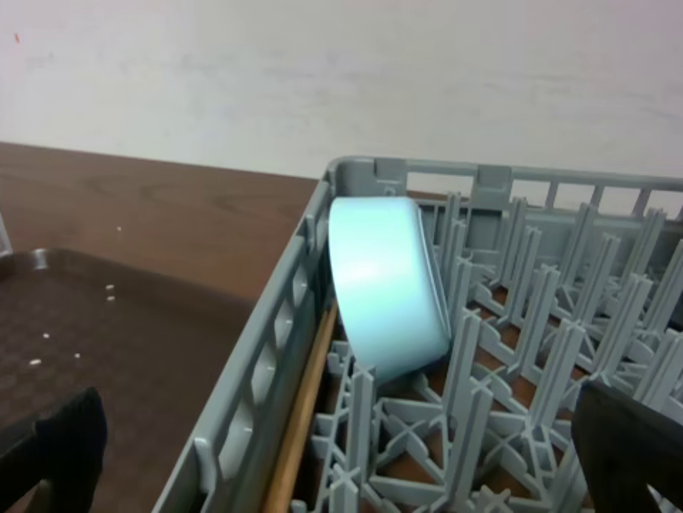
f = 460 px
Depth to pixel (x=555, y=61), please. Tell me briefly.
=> That's 50.8cm.
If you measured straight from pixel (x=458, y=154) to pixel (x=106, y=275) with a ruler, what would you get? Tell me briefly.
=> Just about 42.6cm.
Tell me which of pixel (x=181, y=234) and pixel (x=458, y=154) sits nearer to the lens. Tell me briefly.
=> Pixel (x=181, y=234) is nearer.
